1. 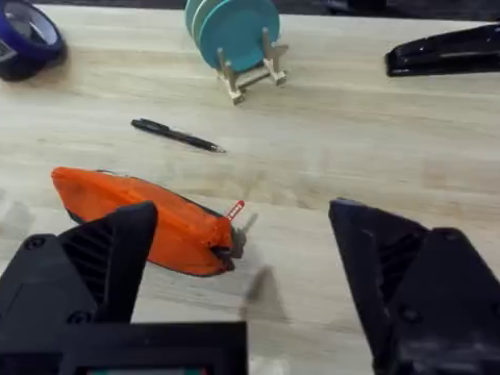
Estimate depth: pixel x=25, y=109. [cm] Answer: The picture puts pixel x=25, y=109 at a depth of 58 cm.
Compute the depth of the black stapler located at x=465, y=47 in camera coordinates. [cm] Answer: The black stapler located at x=465, y=47 appears at a camera distance of 49 cm.
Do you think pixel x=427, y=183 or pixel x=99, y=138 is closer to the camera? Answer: Out of pixel x=427, y=183 and pixel x=99, y=138, closest to the camera is pixel x=427, y=183.
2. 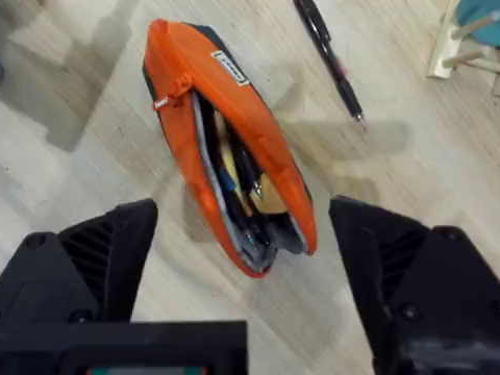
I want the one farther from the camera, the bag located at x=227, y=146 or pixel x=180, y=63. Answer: As for the bag located at x=227, y=146 and pixel x=180, y=63, the farther away is the bag located at x=227, y=146.
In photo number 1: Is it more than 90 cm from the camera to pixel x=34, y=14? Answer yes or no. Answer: No
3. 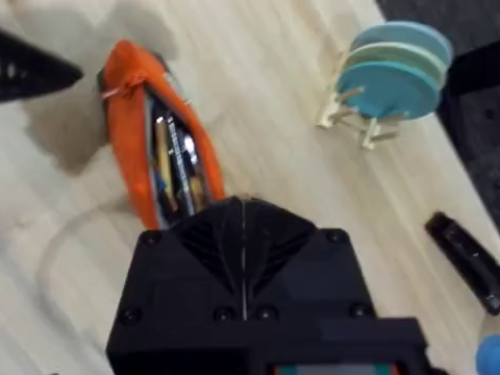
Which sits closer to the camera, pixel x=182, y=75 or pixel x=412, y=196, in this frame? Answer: Looking at pixel x=182, y=75 and pixel x=412, y=196, what sits nearer the lens is pixel x=182, y=75.
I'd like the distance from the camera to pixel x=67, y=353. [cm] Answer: The z-distance from the camera to pixel x=67, y=353 is 41 cm.
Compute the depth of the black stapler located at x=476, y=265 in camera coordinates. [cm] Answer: Relative to the camera, the black stapler located at x=476, y=265 sits at a depth of 53 cm.
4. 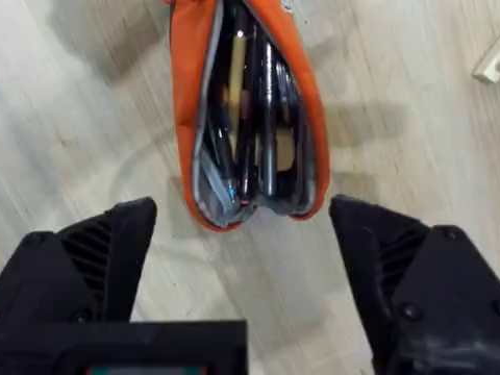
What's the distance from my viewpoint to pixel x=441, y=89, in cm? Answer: Pixel x=441, y=89 lies at roughly 33 cm from the camera.
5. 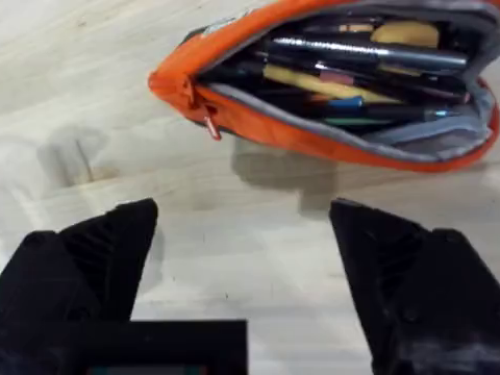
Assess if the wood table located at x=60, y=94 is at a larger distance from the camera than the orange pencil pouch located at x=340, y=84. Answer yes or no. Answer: Yes
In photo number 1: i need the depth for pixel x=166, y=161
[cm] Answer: The estimated depth of pixel x=166, y=161 from the camera is 52 cm.
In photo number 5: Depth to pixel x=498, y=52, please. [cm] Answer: Seen from the camera, pixel x=498, y=52 lies at a depth of 22 cm.
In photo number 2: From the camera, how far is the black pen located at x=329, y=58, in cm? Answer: The distance from the camera to the black pen located at x=329, y=58 is 36 cm.
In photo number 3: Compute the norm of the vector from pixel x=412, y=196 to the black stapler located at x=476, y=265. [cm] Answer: Measured point to point, pixel x=412, y=196 and the black stapler located at x=476, y=265 are 13 cm apart.
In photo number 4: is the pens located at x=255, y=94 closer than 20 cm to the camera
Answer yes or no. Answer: No
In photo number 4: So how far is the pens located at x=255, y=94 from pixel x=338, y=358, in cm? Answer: Measured point to point, the pens located at x=255, y=94 and pixel x=338, y=358 are 28 cm apart.
